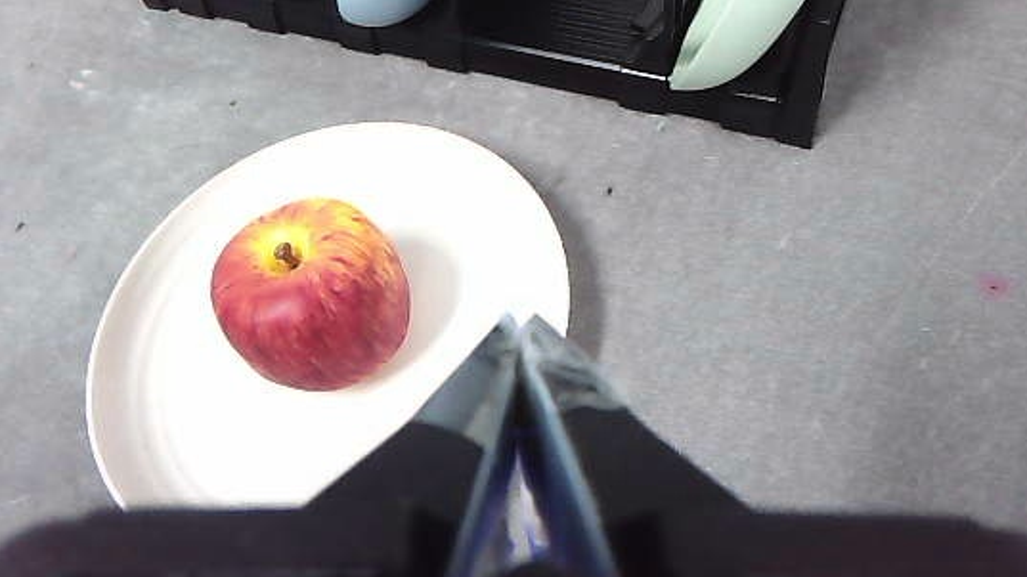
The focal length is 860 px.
**Question:** The black plate rack at (544, 8) is the target. Which way does the red apple have to move in the image to reach it, right or left?
**Answer:** right

**Question:** Which direction, right or left, gets the black plate rack at (544, 8) over to the cream yellow plate at (201, 354)?
**Answer:** left

**Question:** To reach the red apple, which is stationary, would the black plate rack at (544, 8) move closer to the camera or farther from the camera?
**Answer:** closer

**Question:** Is the red apple too broad to fit between fingers with a 9 cm opening?
**Answer:** No.

**Question:** I need the image direction: is the red apple up or down from the black plate rack at (544, 8) in this shot?
**Answer:** down

**Question:** For moving the cream yellow plate at (201, 354) to the black plate rack at (544, 8), state the direction in the image: up or down.
**Answer:** up

